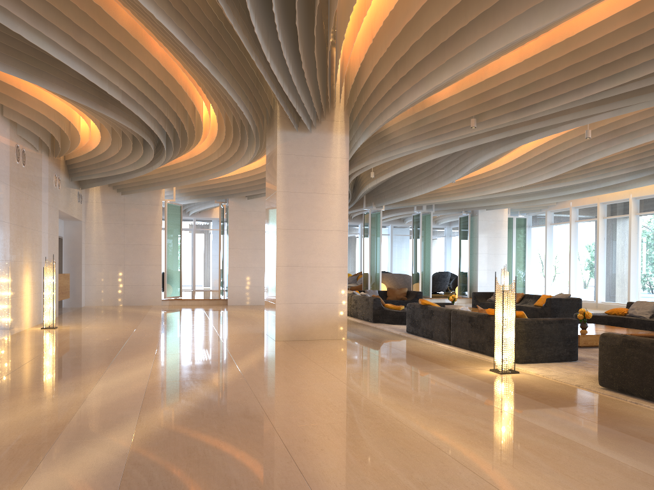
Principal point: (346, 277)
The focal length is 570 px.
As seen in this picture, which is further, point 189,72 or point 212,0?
point 189,72

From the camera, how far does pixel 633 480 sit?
3.27m

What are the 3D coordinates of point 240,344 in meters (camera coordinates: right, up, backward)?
(-1.68, -1.06, -8.95)

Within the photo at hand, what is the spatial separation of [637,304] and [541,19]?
7912mm

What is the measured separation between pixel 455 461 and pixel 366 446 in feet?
2.00

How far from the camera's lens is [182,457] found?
3572 mm

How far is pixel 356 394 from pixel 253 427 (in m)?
1.42

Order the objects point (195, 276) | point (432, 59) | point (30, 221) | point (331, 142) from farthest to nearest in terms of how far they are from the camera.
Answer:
point (195, 276) > point (30, 221) > point (331, 142) > point (432, 59)

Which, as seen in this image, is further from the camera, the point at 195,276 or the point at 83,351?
the point at 195,276

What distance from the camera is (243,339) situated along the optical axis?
9.69m

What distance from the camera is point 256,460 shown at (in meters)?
3.53

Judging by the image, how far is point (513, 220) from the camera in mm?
22186

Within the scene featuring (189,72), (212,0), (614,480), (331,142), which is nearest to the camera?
(614,480)

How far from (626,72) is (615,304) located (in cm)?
1264

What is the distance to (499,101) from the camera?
8447mm

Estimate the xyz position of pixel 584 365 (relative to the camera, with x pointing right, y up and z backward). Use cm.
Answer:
(303, -112, -722)

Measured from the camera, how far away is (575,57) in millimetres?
6898

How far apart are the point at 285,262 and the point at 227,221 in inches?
405

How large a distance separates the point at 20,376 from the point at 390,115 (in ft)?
19.5

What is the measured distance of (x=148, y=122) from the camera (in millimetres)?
9139

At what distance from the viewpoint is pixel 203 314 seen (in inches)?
580

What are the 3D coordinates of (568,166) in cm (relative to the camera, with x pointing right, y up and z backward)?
(502, 253, -1284)

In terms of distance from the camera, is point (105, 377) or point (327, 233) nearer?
point (105, 377)
